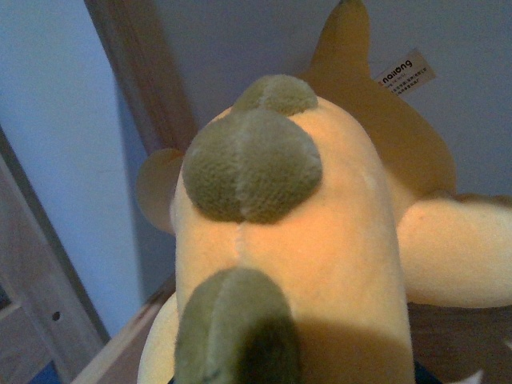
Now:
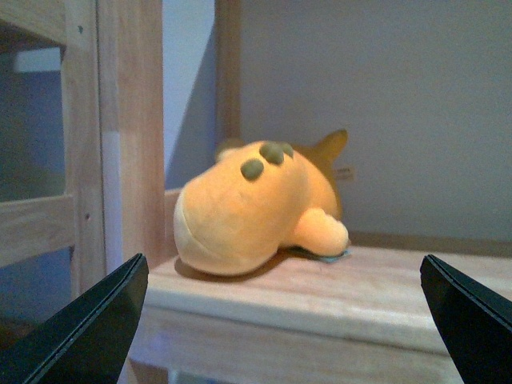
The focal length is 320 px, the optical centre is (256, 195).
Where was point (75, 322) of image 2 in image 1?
on the gripper
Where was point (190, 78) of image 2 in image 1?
[108, 84]
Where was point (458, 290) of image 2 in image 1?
on the gripper
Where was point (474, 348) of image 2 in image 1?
on the gripper
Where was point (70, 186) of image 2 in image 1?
[11, 295]
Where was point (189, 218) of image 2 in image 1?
out of view
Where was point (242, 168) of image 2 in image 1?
moved
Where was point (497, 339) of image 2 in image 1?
on the gripper
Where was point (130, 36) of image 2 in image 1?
out of view
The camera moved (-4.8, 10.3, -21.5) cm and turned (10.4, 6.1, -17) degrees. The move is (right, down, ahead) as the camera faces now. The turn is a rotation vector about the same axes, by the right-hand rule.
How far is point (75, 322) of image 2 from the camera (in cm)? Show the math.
Same point in image 1: it moves with the camera, so can't triangulate
Depth by eye ≈ 7.0 cm
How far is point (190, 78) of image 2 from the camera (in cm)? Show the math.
Same point in image 1: (108, 84)
Lens distortion: small
Without the rotation = (108, 84) rotated by (-10.4, -6.1, 17) degrees = (106, 99)
Shift in x = 106 - 190 = -84 px
Pixels from centre = 106 - 256 = -150 px
Depth = (focal length · move right - pixels from centre · move ahead) / shift = (320 · (-4.8) - (-150) · (-21.5)) / (-84) = (-1536 - 3225) / (-84) = -4761 / (-84) = 56.7 cm
